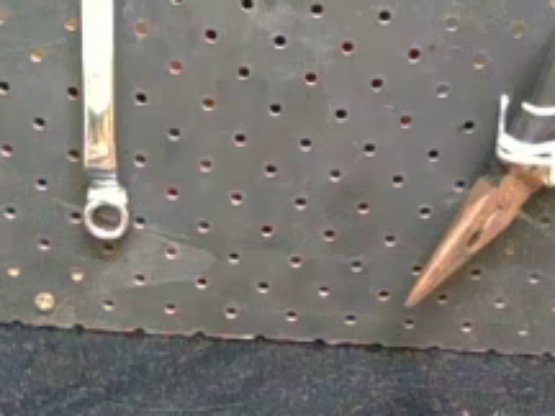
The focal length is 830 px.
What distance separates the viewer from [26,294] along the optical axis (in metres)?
0.371

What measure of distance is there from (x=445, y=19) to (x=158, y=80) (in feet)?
0.375

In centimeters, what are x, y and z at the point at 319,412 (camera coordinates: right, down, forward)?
(1.8, 8.4, 34.0)

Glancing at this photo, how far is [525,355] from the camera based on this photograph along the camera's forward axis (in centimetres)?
37.8

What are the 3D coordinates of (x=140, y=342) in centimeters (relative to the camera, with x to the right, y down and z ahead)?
(-5.9, 5.9, 37.1)

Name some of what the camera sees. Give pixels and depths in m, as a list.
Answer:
- wrench [96,3]: 0.318 m

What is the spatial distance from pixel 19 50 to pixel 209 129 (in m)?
0.077

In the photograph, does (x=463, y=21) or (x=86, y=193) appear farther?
(x=86, y=193)

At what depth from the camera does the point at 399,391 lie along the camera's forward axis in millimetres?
353

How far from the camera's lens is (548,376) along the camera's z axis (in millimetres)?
367

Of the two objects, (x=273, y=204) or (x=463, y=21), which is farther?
(x=273, y=204)

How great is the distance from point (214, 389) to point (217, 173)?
0.090 metres

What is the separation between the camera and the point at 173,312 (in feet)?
1.223

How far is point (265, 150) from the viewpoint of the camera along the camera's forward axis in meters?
0.343

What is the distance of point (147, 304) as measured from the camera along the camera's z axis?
0.372m

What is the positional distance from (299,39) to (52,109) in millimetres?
101

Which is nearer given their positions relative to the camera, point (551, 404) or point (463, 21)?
point (463, 21)

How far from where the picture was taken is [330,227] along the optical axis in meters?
0.356
